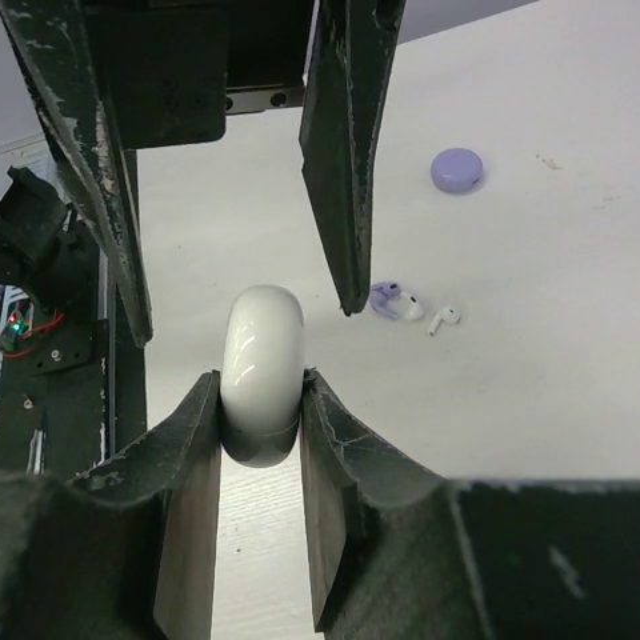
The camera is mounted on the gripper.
Horizontal move in the image needed to bring the white rounded charging case at <266, 335> to the lilac earbud at <382, 303>: right.
To reach the white rounded charging case at <266, 335>, the white earbud at <443, 319> would have to move horizontally in the image, toward the left.
In terms of distance from the viewer, the lilac earbud at <382, 303> is, compared with the white rounded charging case at <266, 335>, farther.
In terms of distance from the viewer, the white earbud at <443, 319> is, compared with the white rounded charging case at <266, 335>, farther.
